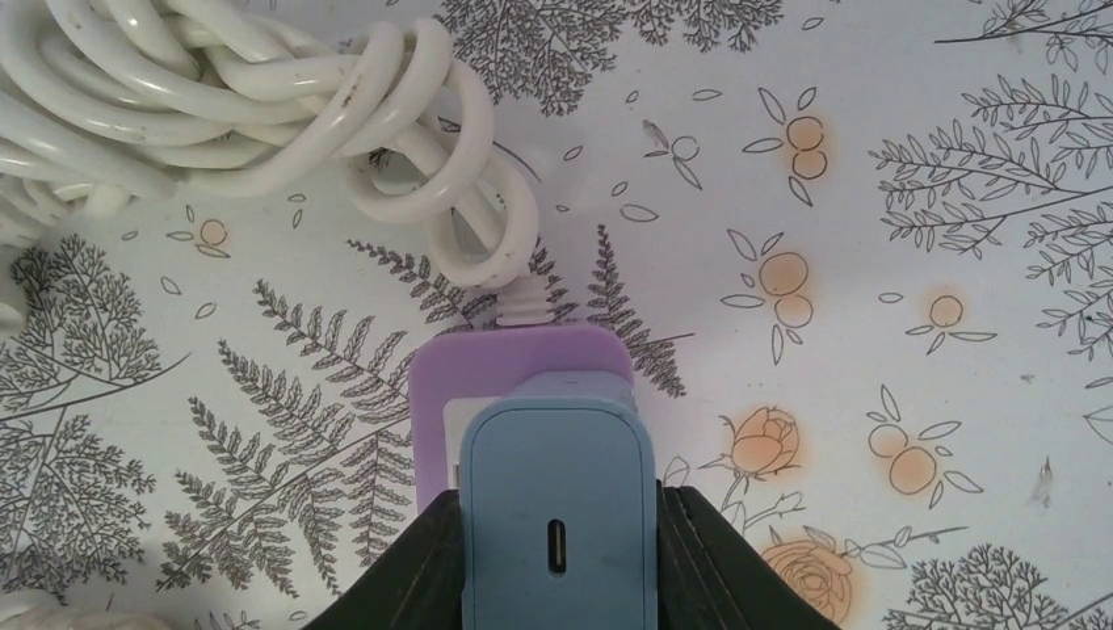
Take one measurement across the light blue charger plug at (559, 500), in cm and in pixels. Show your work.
Real size ≈ 2.9 cm
Opposite edges: (461, 502), (655, 500)
Size in the image = sqrt((655 - 461)^2 + (502 - 500)^2) = 194 px
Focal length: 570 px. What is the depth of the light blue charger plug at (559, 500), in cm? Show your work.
Depth = focal length * real size / size in the image = 570 * 2.9 / 194 = 8.5 cm
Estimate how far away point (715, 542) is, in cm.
7.2
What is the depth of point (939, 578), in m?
0.146
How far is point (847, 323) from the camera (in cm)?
14.7
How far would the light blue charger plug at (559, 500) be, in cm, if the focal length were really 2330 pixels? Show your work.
Depth = focal length * real size / size in the image = 2330 * 2.9 / 194 = 34.8 cm
